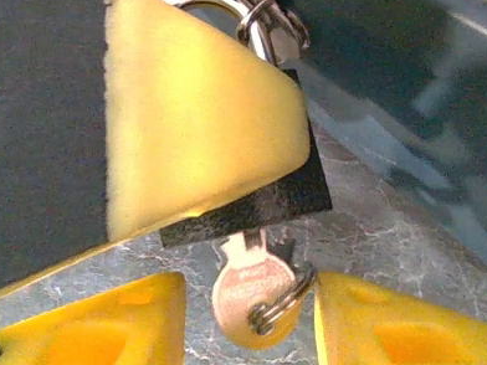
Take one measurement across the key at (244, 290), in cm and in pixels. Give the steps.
True span ≈ 1.4 cm
Opposite edges: (213, 294), (291, 285)
Span in the image = √((291 − 213)² + (294 − 285)²) = 79 px
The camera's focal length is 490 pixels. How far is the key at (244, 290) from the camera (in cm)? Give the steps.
Distance = focal length × true span ÷ span in the image = 490 × 1.4 ÷ 79 = 8.7 cm
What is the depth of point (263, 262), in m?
0.086
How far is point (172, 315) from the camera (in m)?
0.079
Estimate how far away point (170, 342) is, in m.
0.078
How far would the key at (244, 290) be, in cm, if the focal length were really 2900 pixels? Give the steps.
Distance = focal length × true span ÷ span in the image = 2900 × 1.4 ÷ 79 = 51.4 cm
